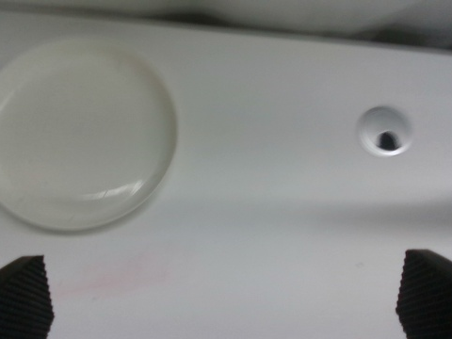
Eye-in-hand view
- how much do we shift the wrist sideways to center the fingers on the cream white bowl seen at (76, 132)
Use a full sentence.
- The left/right gap between the gripper fingers and the cream white bowl seen at (76, 132) measures 13.7 centimetres to the left.
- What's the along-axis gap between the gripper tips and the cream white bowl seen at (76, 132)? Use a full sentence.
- Along the tool axis, the cream white bowl seen at (76, 132) sits beyond the tool tip by 30.2 centimetres.
